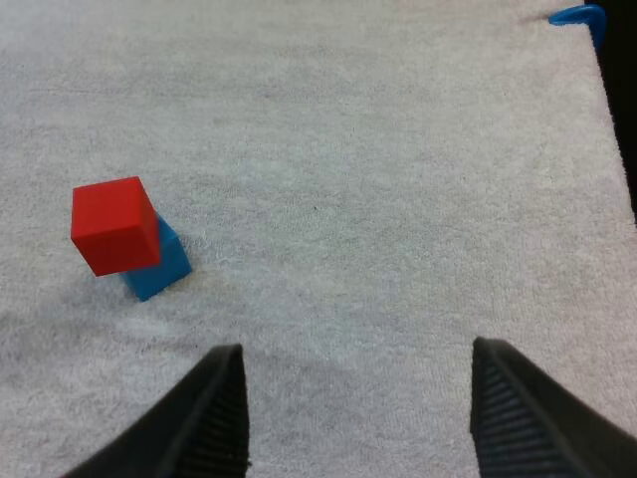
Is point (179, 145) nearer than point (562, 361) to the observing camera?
No

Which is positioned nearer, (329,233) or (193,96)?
(329,233)

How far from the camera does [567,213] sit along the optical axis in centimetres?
41.3

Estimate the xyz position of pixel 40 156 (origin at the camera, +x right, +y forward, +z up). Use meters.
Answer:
(-0.222, 0.476, 0.072)

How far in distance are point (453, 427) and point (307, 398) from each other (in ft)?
0.259

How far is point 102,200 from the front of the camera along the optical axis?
13.15 inches

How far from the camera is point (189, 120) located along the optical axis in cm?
49.8

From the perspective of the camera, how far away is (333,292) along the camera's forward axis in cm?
37.8

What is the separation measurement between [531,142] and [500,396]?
15.47 inches

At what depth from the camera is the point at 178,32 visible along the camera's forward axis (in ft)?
1.933

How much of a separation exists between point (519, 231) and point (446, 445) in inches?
6.29

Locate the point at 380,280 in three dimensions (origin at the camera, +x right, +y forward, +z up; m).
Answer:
(0.035, 0.383, -0.020)

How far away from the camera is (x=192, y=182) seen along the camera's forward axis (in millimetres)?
450

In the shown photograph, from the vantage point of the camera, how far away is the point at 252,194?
439mm

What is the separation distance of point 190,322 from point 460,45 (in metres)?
0.359

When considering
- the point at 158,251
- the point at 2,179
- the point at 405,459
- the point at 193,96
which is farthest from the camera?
the point at 193,96

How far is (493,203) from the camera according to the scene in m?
0.422

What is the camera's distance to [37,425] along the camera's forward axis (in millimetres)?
331

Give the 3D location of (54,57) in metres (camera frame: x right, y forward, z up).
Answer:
(-0.252, 0.568, 0.178)

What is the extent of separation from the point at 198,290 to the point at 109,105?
222mm

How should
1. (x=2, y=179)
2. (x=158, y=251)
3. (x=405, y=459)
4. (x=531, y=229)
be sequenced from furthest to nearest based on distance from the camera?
(x=2, y=179) → (x=531, y=229) → (x=158, y=251) → (x=405, y=459)

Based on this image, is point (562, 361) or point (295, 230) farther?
point (295, 230)

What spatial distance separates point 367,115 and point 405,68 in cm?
7.5
